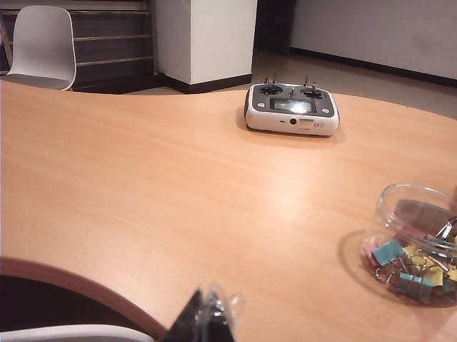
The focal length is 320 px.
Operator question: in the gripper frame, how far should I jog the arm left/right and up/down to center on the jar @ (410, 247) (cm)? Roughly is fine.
16 cm right, then 11 cm down
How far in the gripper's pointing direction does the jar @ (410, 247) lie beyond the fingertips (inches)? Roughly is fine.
6 in
